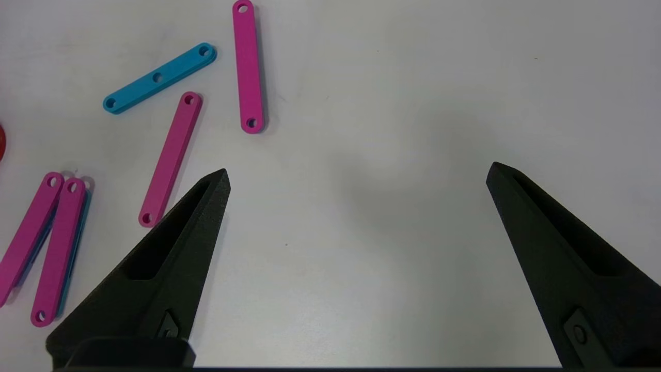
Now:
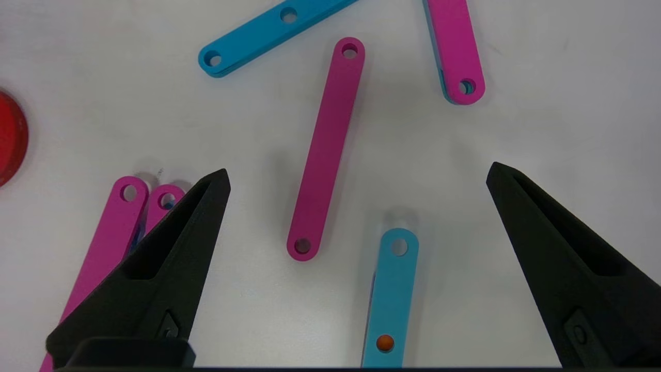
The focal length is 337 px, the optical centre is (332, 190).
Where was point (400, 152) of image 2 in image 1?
[216, 163]
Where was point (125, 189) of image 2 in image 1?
[51, 180]
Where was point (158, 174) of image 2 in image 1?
[75, 172]
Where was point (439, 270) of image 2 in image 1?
[231, 239]
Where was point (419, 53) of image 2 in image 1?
[235, 101]
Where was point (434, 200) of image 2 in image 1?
[233, 194]
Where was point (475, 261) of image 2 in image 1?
[254, 234]
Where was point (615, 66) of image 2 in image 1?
[358, 111]
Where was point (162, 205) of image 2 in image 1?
[71, 191]
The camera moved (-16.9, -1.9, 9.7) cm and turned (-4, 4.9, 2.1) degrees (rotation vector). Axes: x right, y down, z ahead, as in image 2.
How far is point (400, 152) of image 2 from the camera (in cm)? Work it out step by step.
Match in image 1: (216, 163)
Lens distortion: small
With the camera's turn undone = (216, 163) rotated by (4, -4.9, -2.1) degrees = (180, 143)
Disparity in x = 180 - 400 = -220 px
Pixels from centre = 180 - 332 = -152 px
Depth = (focal length * move right - pixels from centre * move ahead) / disparity = (337 * (-16.9) - (-152) * 9.7) / (-220) = (-5695.3 - (-1474.4)) / (-220) = -4220.9 / (-220) = 19.2 cm
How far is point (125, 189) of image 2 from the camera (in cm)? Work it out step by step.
Match in image 1: (51, 180)
Lens distortion: small
With the camera's turn undone = (51, 180) rotated by (4, -4.9, -2.1) degrees = (-4, 166)
Disparity in x = -4 - 125 = -129 px
Pixels from centre = -4 - 332 = -336 px
Depth = (focal length * move right - pixels from centre * move ahead) / disparity = (337 * (-16.9) - (-336) * 9.7) / (-129) = (-5695.3 - (-3259.2)) / (-129) = -2436.1 / (-129) = 18.9 cm
